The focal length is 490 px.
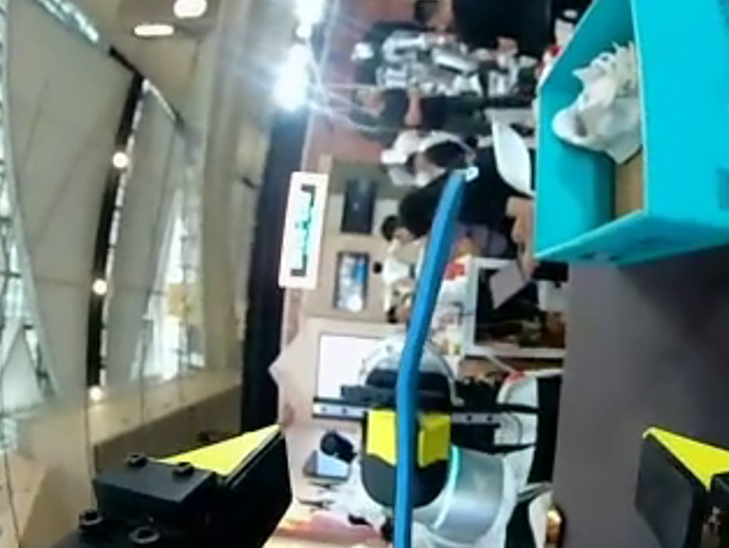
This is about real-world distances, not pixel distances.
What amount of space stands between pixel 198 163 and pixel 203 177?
0.219 meters

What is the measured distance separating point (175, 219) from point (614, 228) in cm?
712.3

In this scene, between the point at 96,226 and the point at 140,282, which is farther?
the point at 140,282

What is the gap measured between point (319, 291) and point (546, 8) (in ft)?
17.120

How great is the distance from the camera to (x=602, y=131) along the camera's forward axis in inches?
23.01

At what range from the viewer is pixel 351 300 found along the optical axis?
690.2 cm

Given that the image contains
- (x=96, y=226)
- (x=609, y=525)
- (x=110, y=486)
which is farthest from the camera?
(x=96, y=226)

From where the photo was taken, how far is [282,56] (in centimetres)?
611.9

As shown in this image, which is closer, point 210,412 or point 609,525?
point 609,525

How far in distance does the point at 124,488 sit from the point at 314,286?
22.993 ft

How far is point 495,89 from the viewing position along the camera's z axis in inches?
165.83

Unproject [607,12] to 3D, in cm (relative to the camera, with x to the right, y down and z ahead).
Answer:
(28.3, -32.5, 48.3)

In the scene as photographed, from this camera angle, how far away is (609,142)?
24.16 inches

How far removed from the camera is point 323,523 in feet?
14.919

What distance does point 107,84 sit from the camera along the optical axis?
5.552 meters

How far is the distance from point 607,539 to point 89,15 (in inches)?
262.42

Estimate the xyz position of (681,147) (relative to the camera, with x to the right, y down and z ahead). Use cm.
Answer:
(27.8, -11.5, 35.9)

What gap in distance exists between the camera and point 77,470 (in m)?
4.834

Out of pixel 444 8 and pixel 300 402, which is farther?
pixel 300 402

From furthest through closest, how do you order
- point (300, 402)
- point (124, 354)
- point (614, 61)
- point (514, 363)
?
1. point (300, 402)
2. point (124, 354)
3. point (514, 363)
4. point (614, 61)

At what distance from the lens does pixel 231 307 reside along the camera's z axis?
7546 mm

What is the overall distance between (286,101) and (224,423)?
507.4cm

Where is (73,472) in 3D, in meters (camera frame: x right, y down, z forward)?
(-3.603, 2.312, 4.753)
